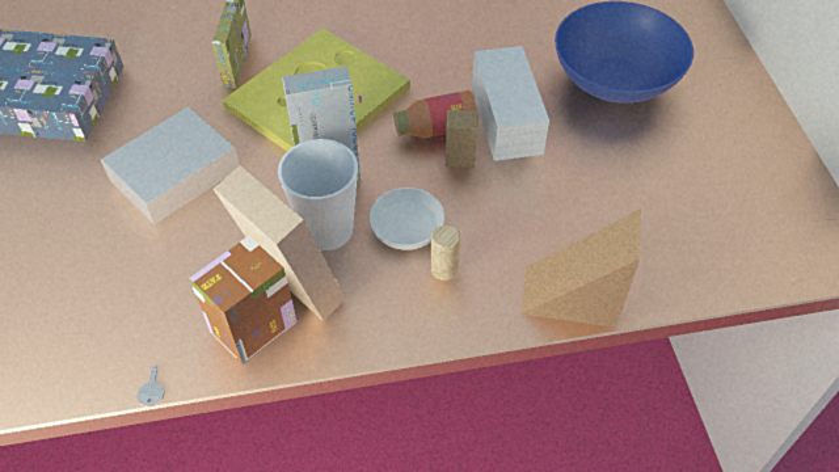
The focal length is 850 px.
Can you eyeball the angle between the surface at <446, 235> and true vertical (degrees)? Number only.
90

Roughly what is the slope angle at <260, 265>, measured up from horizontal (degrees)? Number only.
0

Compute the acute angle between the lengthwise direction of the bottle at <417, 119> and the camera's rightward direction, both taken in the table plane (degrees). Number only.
15

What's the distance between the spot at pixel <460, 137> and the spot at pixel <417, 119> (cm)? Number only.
7

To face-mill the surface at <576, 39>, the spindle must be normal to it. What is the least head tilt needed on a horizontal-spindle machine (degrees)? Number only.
39

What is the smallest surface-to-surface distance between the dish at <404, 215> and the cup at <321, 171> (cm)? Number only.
2

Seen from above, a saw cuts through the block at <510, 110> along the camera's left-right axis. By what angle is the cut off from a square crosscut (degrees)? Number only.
9

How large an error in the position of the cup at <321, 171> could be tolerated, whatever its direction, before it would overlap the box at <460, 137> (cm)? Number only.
13

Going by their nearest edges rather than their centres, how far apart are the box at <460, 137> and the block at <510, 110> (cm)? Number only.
2

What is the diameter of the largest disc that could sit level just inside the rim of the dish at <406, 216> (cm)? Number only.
8

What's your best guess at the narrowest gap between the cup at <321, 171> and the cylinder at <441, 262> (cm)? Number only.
9

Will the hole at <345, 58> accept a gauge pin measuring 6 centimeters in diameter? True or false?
false

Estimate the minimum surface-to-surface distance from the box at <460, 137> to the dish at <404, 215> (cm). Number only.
6

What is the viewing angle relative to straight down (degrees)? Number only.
37

